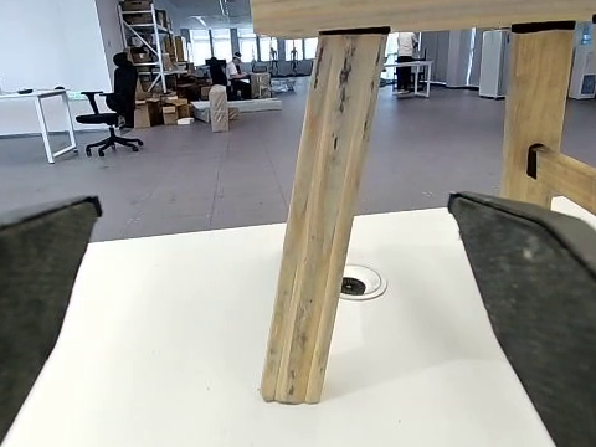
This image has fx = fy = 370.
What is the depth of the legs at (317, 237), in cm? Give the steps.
True size ~ 21.1 cm
Endpoints: (289, 403), (354, 30)
Apparent size = sqrt((354 - 289)**2 + (403 - 30)**2) = 379 px
Distance from the camera = focal length * true size / apparent size = 370 * 21.1 / 379 = 20.6 cm
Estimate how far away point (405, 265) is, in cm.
38.5
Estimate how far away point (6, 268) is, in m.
0.06
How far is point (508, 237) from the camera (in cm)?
7.2
